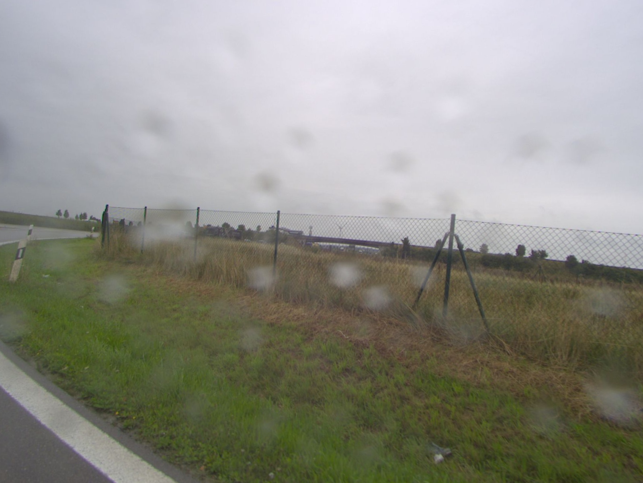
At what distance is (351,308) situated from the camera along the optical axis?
669cm

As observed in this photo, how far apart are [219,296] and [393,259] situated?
44.3 metres

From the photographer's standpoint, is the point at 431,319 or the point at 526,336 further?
the point at 431,319

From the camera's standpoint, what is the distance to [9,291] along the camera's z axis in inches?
306

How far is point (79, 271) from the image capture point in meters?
11.1

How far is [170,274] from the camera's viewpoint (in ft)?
33.5

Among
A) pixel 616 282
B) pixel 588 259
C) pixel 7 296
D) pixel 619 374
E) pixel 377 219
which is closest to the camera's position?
pixel 619 374

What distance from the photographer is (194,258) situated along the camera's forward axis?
10.0 metres

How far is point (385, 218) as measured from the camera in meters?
6.46

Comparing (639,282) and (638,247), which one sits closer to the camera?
(638,247)

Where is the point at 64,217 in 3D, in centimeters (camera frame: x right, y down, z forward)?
(-3426, -307, 5372)

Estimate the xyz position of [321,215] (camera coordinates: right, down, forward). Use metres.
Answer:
(0.00, -0.45, 7.20)

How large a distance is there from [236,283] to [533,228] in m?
5.87

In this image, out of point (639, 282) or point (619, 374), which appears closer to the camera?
point (619, 374)

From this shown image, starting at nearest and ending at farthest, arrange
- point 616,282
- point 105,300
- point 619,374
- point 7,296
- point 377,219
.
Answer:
1. point 619,374
2. point 377,219
3. point 7,296
4. point 105,300
5. point 616,282

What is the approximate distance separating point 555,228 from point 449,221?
1.34 meters

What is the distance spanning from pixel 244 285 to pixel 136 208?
562 cm

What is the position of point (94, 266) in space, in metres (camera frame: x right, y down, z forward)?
(-6.76, 0.72, 11.94)

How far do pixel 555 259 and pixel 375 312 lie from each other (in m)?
2.64

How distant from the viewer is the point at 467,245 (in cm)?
558

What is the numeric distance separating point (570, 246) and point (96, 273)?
36.4 feet

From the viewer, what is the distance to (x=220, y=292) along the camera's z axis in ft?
27.3

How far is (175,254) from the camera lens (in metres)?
10.6
